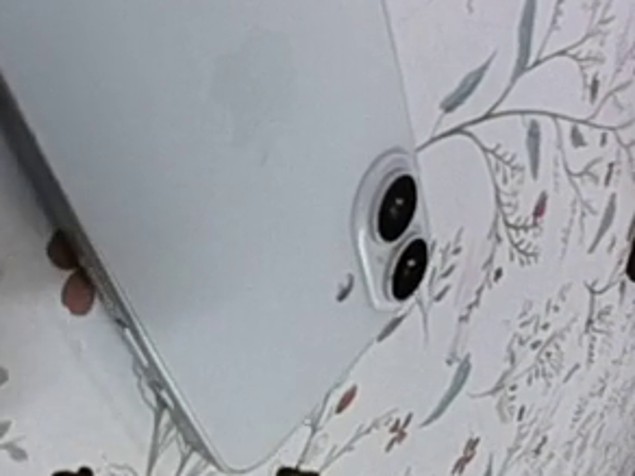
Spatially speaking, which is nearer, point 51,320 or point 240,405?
point 51,320

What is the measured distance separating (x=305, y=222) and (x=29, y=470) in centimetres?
6.3

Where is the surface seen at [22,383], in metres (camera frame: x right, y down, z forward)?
(-0.043, 0.023, 0.104)

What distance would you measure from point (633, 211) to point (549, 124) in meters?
0.15

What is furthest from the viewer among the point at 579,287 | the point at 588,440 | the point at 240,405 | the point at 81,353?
the point at 588,440

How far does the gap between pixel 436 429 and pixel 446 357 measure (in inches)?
1.12

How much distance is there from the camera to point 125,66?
9.2 cm

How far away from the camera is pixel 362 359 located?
17.9cm

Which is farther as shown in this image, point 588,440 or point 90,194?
point 588,440

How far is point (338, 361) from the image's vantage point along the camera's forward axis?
156 mm

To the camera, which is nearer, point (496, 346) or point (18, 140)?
point (18, 140)

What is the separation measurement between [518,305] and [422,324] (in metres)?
0.07

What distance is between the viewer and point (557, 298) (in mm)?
290

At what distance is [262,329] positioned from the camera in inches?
5.16

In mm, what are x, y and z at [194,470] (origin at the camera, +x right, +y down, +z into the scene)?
(-23, 47, 143)

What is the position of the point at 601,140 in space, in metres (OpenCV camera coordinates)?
(0.113, -0.035, 0.279)

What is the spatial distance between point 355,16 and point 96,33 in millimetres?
52

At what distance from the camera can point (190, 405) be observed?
123 mm

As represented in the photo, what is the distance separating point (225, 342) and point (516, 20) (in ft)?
0.40

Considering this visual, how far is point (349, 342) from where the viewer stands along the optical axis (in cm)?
15.7

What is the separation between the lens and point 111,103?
92 millimetres

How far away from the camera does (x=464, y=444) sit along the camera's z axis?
0.26 metres

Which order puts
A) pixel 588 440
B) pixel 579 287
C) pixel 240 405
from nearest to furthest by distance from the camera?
pixel 240 405 → pixel 579 287 → pixel 588 440
